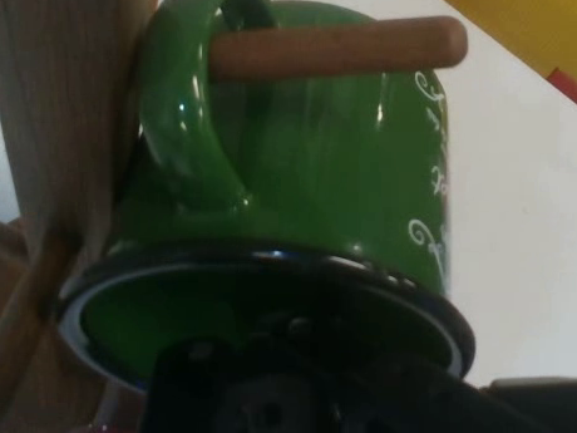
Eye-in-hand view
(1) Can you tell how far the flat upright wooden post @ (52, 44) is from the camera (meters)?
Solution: 0.127 meters.
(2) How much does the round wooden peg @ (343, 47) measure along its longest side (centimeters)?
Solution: 4.8 centimeters end to end.
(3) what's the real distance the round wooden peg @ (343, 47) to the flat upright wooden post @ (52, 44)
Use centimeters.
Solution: Somewhere around 4.8 centimeters.
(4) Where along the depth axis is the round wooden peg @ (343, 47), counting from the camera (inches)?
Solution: The camera is 5.3 inches from the round wooden peg @ (343, 47).
